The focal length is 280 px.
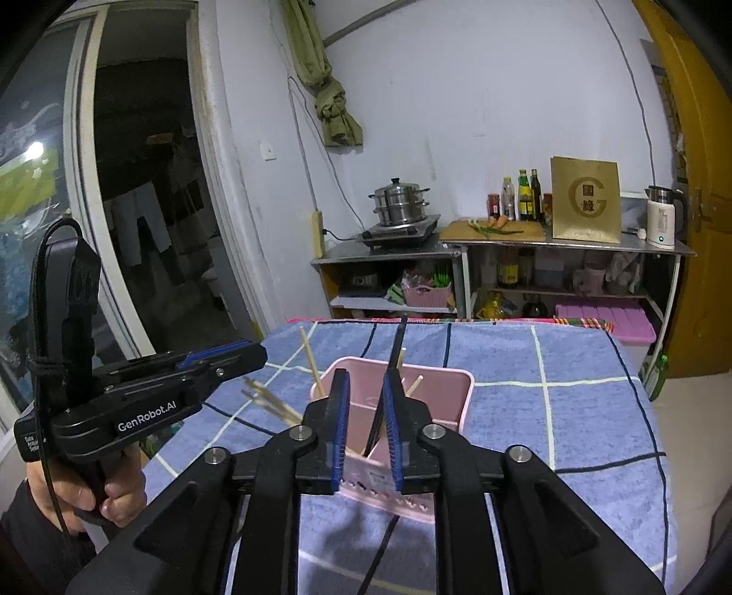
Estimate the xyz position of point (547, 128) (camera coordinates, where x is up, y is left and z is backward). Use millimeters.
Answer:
(886, -908, -960)

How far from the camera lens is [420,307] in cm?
127.8

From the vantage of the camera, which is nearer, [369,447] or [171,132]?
[369,447]

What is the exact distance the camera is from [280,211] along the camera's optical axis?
3.957 feet

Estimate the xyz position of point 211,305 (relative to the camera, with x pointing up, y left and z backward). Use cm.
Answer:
(2.0, 189.1, -313.2)

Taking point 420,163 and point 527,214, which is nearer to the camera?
point 527,214

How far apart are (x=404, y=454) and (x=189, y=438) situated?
50.0cm

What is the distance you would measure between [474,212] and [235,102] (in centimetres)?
131.0

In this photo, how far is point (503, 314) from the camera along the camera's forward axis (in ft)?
4.54

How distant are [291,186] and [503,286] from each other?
3.878 feet

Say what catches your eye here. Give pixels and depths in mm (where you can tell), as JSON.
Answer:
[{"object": "holder", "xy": [448, 388], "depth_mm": 253}, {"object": "black chopstick", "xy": [396, 347]}]

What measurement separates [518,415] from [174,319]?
3.56 m

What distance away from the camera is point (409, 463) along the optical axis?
0.220 feet

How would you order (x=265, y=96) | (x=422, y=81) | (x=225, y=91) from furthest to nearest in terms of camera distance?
(x=422, y=81) > (x=265, y=96) > (x=225, y=91)

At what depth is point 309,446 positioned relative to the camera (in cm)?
7.3

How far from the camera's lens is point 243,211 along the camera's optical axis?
1.09 meters

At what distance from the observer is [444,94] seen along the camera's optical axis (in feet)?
3.71

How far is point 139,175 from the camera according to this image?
1885 millimetres
